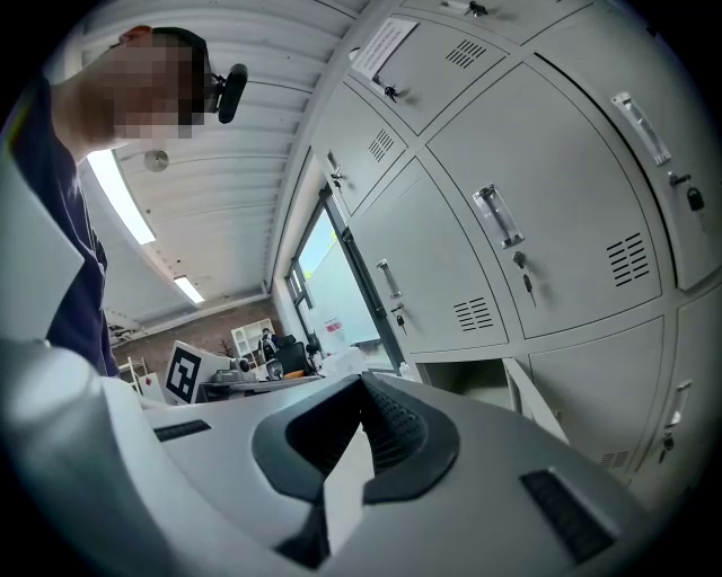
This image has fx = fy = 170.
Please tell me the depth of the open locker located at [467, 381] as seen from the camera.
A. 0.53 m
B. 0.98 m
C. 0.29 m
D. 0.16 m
A

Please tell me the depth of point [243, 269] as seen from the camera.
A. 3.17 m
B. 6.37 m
A

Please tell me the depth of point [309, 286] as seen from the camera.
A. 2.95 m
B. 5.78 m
A

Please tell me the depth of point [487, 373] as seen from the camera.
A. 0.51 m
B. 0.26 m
A

